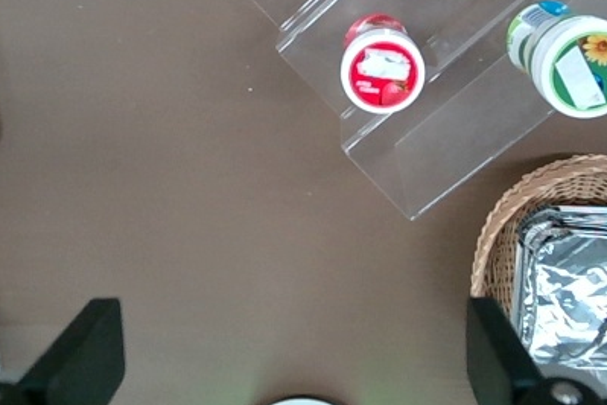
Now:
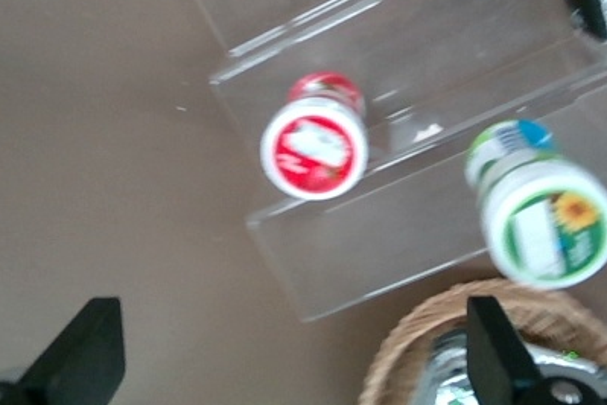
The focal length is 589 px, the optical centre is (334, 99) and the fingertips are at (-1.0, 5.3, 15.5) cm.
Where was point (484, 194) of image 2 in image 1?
[528, 61]
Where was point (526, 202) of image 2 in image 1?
[562, 51]
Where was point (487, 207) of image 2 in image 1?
[533, 67]
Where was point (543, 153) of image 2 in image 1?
[565, 15]
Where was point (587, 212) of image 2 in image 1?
out of view
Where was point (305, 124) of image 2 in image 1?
[369, 51]
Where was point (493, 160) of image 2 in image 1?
[527, 36]
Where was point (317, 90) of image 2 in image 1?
[368, 28]
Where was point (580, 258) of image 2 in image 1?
out of view
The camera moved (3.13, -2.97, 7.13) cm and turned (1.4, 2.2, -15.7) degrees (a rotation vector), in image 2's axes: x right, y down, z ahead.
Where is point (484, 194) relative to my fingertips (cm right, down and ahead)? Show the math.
Match in image 1: (528, 61)
Lens distortion: small
Corrected for the turn = (528, 61) rotated by (-1.4, -2.2, 15.7) degrees = (505, 126)
Shift in y = 126 - 194 = -68 px
Pixels from centre = 126 - 99 = 27 px
Depth = (focal length × move down - pixels from centre × move ahead) / shift = (589 × (-2.97) - 27 × 7.13) / (-68) = (-1749.33 - 192.51) / (-68) = -1941.84 / (-68) = 28.6 cm
Right of the camera = (x - centre x) × depth / focal length = (484 - 334) × 28.6 / 589 = 7.3 cm
Down from the camera = (y - centre y) × depth / focal length = (194 - 99) × 28.6 / 589 = 4.6 cm
Offset = (right, down, depth) - fingertips = (7.3, 4.6, 28.6) - (-1.0, 5.3, 15.5) = (8.3, -0.7, 13.1) cm
Would closing now pinch that exact spot? no
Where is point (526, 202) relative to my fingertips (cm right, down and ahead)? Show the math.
Match in image 1: (562, 51)
Lens distortion: small
Corrected for the turn = (562, 51) rotated by (-1.4, -2.2, 15.7) degrees = (539, 125)
Shift in y = 125 - 202 = -77 px
Pixels from centre = 125 - 99 = 26 px
Depth = (focal length × move down - pixels from centre × move ahead) / shift = (589 × (-2.97) - 26 × 7.13) / (-77) = (-1749.33 - 185.38) / (-77) = -1934.71 / (-77) = 25.1 cm
Right of the camera = (x - centre x) × depth / focal length = (526 - 334) × 25.1 / 589 = 8.2 cm
Down from the camera = (y - centre y) × depth / focal length = (202 - 99) × 25.1 / 589 = 4.4 cm
Offset = (right, down, depth) - fingertips = (8.2, 4.4, 25.1) - (-1.0, 5.3, 15.5) = (9.2, -0.9, 9.6) cm
Would closing now pinch that exact spot? no
